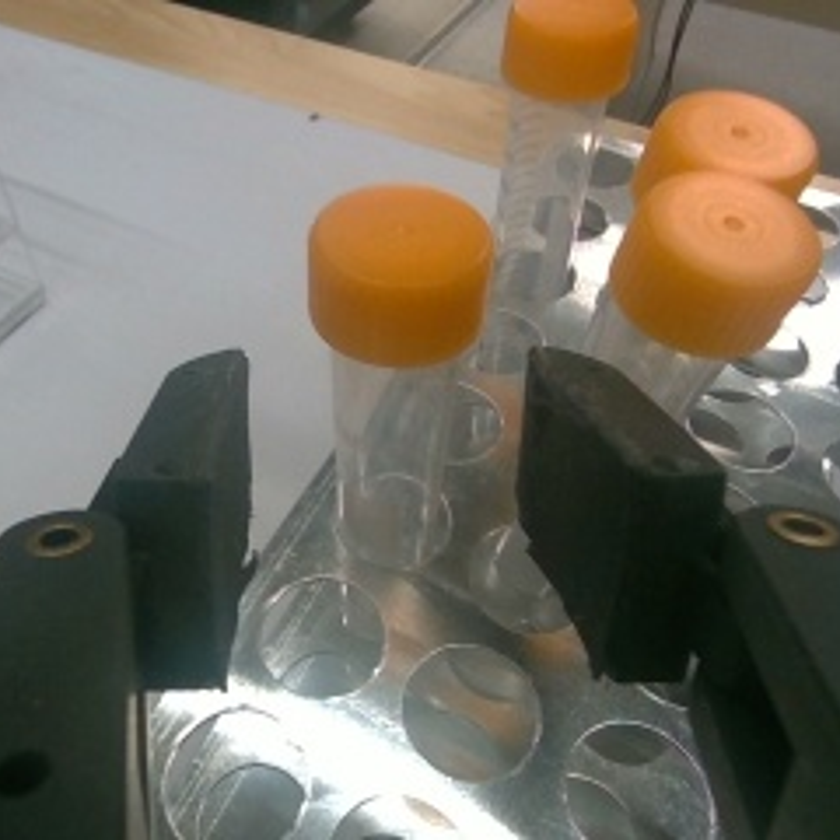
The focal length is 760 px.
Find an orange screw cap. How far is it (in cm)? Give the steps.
Location: (572, 36)
Edge pixels: (505, 50), (631, 50)
Apparent size = 631 − 505 = 126 px
Real size ≈ 2.0 cm
Depth = focal length × real size / apparent size = 760 × 2.0 / 126 = 12.1 cm
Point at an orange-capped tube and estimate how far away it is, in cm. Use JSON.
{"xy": [400, 236], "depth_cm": 8.3}
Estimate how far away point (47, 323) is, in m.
0.26
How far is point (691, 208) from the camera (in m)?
0.09
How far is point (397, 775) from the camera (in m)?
0.10
